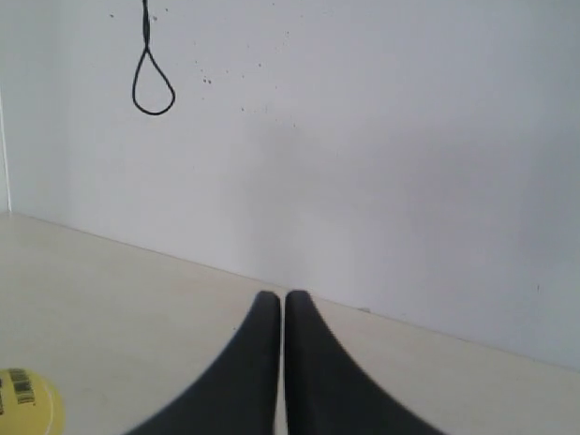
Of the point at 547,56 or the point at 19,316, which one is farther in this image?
the point at 19,316

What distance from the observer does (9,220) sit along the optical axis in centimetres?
95.0

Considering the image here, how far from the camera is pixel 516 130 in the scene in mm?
507

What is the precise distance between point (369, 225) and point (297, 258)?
4.97 inches

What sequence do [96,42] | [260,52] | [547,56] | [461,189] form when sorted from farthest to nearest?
[96,42], [260,52], [461,189], [547,56]

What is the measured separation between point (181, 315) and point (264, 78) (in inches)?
13.35

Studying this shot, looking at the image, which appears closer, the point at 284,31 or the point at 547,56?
the point at 547,56

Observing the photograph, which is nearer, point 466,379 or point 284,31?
point 466,379

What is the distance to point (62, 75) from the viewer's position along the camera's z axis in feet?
2.599

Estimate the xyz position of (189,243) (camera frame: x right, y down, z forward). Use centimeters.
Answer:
(-16.7, 4.3, 77.0)

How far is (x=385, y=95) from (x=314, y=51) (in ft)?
0.357

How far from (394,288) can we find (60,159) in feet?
2.098

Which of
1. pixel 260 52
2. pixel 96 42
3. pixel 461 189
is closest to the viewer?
pixel 461 189

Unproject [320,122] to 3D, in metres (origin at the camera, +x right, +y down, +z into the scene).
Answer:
(0.041, -0.126, 0.606)

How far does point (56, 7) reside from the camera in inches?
29.75

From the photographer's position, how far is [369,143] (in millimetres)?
584

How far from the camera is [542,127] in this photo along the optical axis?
49.5 centimetres

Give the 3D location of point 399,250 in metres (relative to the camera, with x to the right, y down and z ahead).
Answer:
(0.143, 0.043, 0.607)

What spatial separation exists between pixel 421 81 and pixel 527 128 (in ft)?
0.416

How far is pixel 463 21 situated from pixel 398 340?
0.384 m

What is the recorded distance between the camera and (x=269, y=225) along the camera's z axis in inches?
27.09

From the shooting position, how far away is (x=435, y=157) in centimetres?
55.3

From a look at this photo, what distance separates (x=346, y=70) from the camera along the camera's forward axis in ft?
1.873
